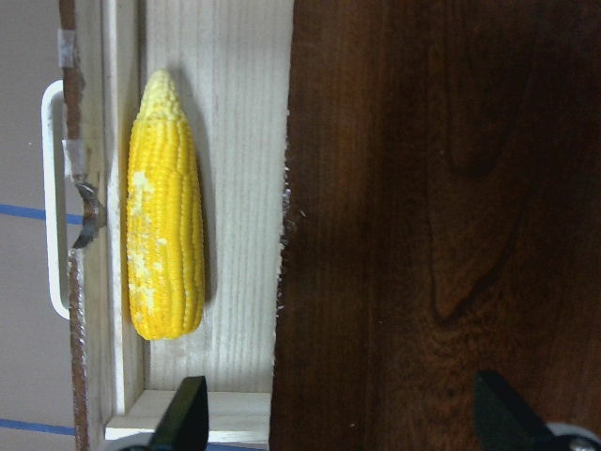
What's the distance between the gripper's fingertips and the white handle near (53,94) in cm? Reply in plain English.
It measures 27.2 cm.
